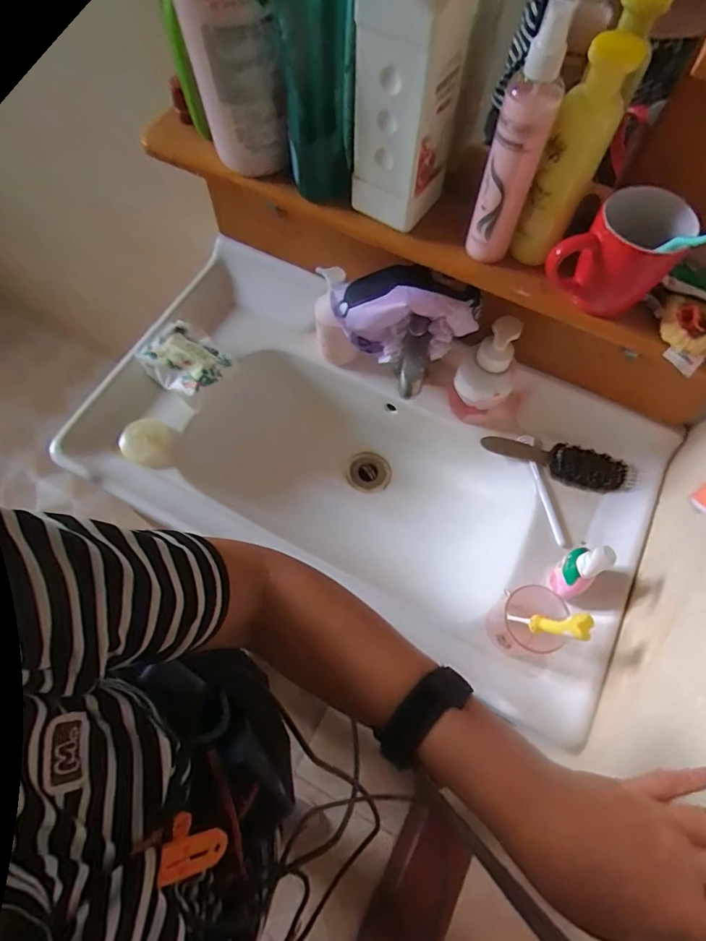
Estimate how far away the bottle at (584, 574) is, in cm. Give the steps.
Opposite edges: (554, 593), (608, 546)
Real span parallel to the image plane ≈ 8.9 cm
Apparent span = √((608 - 554)² + (593 - 546)²) = 72 px
Focal length ≈ 490 px
Distance from the camera = focal length · real span / apparent span = 490 · 8.9 / 72 = 60.6 cm
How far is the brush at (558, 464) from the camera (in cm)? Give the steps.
Opposite edges: (480, 440), (633, 483)
Real span parallel to the image plane ≈ 24.3 cm
Apparent span = √((633 - 480)² + (483 - 440)²) = 159 px
Distance from the camera = focal length · real span / apparent span = 490 · 24.3 / 159 = 74.9 cm
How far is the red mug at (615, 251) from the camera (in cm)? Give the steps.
Opposite edges: (570, 298), (682, 198)
Real span parallel to the image plane ≈ 14.4 cm
Apparent span = √((682 - 570)² + (298 - 198)²) = 150 px
Distance from the camera = focal length · real span / apparent span = 490 · 14.4 / 150 = 47.0 cm
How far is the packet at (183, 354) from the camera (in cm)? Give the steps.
Opposite edges: (155, 336), (210, 385)
Real span parallel to the image plane ≈ 11.3 cm
Apparent span = √((210 - 155)² + (385 - 336)²) = 74 px
Distance from the camera = focal length · real span / apparent span = 490 · 11.3 / 74 = 74.8 cm
